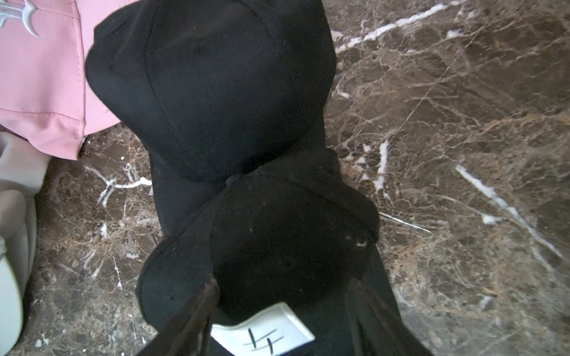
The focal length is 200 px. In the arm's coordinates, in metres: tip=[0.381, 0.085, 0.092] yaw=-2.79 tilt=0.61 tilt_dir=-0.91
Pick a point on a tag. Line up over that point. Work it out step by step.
Tag: pixel (262, 333)
Spot straight below the gripper: (304, 250)
Gap right in the image ≈ -0.013 m
Gap up in the image ≈ -0.022 m
Image right, in the arm's axes = (cos(yaw), sin(yaw)) = (cos(-2.79), sin(-2.79)) = (-0.939, -0.344)
Image up, in the arm's axes = (-sin(yaw), cos(yaw)) = (0.344, -0.939)
Move = gap right × image right + gap up × image up = -0.013 × (-0.939, -0.344) + (-0.022) × (0.344, -0.939) = (0.005, 0.025) m
Goal = tip + move = (0.381, 0.085) + (0.005, 0.025) = (0.386, 0.110) m
Distance to move = √(0.005² + 0.025²) = 0.025 m
Lined up already (within 0.02 m)? 0.025 ≥ 0.02, so no
